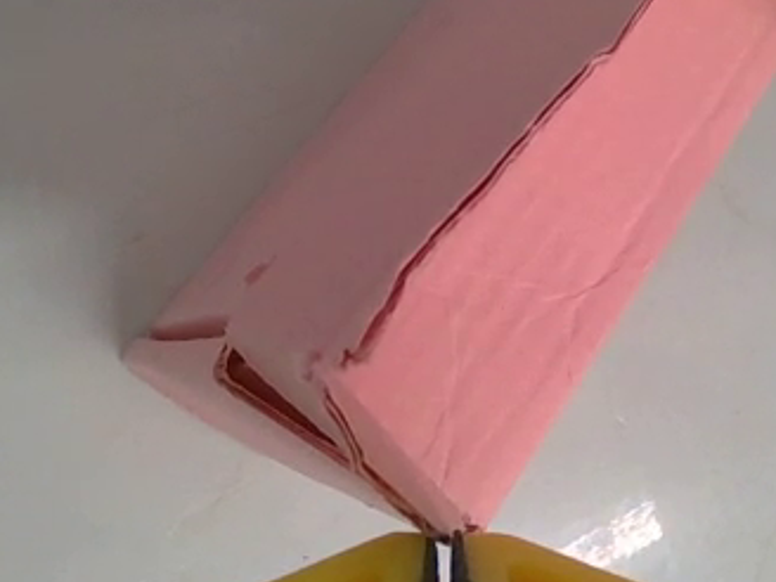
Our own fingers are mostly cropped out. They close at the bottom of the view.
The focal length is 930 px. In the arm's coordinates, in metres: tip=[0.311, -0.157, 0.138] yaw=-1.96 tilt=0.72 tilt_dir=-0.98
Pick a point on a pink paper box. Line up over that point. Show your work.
Pink paper box: at (554, 188)
Going straight down, the gripper lands at: (202, 459)
Gap right in the image ≈ 0.013 m
Gap up in the image ≈ 0.041 m
Image right, in the arm's axes = (cos(yaw), sin(yaw)) = (cos(-1.96), sin(-1.96)) = (-0.379, -0.925)
Image up, in the arm's axes = (-sin(yaw), cos(yaw)) = (0.925, -0.379)
Move = gap right · image right + gap up · image up = 0.013 · (-0.379, -0.925) + 0.041 · (0.925, -0.379) = (0.033, -0.028) m
Goal = tip + move = (0.311, -0.157) + (0.033, -0.028) = (0.344, -0.185) m
Length of the move = √(0.033² + (-0.028)²) = 0.043 m
Lined up before the move (within 0.02 m)? 0.043 ≥ 0.02, so no
